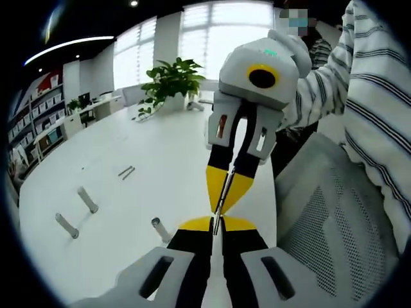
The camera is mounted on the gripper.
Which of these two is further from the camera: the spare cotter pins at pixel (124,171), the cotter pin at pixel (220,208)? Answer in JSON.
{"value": "spare cotter pins"}

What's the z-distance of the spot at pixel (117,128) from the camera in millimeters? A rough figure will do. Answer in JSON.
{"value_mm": 591}

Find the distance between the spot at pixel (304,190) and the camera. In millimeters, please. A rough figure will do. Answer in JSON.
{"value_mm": 223}

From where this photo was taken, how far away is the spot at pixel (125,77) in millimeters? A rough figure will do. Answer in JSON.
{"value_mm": 2615}

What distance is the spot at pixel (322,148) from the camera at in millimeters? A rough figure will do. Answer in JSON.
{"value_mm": 209}

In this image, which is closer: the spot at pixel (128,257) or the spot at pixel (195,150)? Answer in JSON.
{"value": "spot at pixel (128,257)"}

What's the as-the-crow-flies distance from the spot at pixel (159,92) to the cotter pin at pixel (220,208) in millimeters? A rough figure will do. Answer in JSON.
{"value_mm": 807}

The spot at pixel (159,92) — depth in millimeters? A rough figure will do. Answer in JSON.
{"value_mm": 707}

